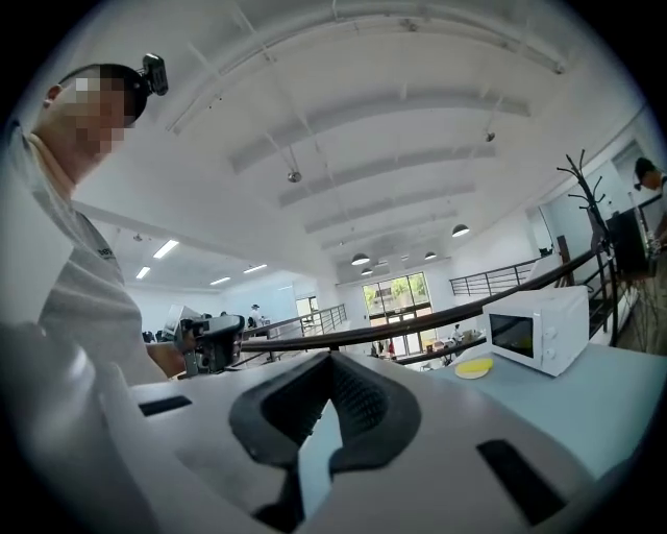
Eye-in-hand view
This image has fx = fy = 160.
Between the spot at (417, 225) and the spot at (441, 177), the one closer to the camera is the spot at (441, 177).
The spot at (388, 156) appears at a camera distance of 2.8 m.
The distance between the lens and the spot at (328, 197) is 3.7 m.
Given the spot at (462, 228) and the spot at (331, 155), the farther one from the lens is the spot at (462, 228).
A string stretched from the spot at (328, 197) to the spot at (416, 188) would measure 2.5 m.
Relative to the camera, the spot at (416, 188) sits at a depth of 3.8 m.
